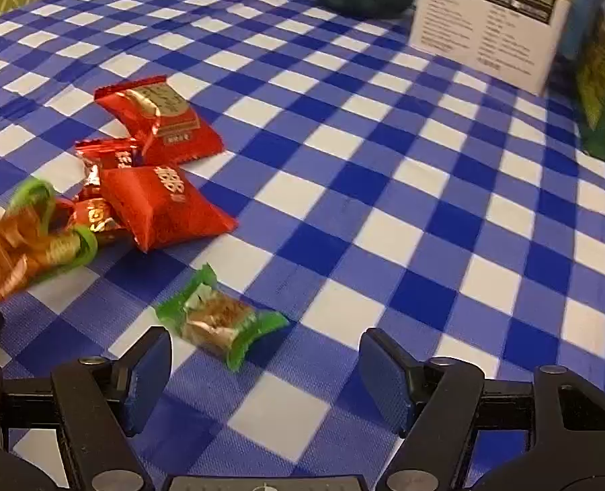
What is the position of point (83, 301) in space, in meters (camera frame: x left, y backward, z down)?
(0.090, -0.194, 0.024)

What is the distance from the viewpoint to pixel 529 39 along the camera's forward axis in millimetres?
374

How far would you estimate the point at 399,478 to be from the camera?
59mm

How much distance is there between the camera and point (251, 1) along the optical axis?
0.467 meters

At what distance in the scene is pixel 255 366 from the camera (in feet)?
0.609

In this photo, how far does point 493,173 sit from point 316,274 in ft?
0.474

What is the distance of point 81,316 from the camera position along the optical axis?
18.9 cm

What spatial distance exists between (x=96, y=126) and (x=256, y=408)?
7.94 inches

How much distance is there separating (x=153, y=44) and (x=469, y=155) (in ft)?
0.825

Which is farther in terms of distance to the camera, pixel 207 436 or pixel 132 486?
pixel 207 436

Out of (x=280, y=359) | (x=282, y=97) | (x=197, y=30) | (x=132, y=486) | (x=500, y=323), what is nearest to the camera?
(x=132, y=486)

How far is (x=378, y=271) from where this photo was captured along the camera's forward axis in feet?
0.746

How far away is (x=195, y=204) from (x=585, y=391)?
0.183 m

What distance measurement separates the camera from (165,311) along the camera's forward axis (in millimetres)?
189

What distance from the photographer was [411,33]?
0.430 m

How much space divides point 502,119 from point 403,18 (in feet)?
0.667

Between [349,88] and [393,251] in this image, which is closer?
[393,251]

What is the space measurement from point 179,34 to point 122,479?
1.292ft

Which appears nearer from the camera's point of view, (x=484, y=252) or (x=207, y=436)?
(x=207, y=436)

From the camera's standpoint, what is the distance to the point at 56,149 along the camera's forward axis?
261 mm

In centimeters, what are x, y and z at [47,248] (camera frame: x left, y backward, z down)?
(9.4, -17.0, 0.2)

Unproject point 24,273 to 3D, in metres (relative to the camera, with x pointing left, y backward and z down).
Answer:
(0.098, -0.159, 0.011)

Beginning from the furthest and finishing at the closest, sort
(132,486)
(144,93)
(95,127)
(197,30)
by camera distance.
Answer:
1. (197,30)
2. (95,127)
3. (144,93)
4. (132,486)
